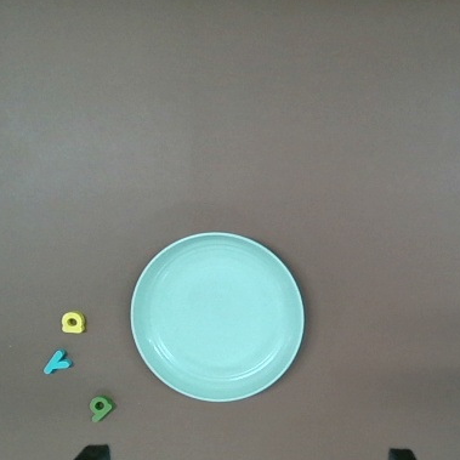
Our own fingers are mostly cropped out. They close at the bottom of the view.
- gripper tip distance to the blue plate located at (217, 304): 40 cm
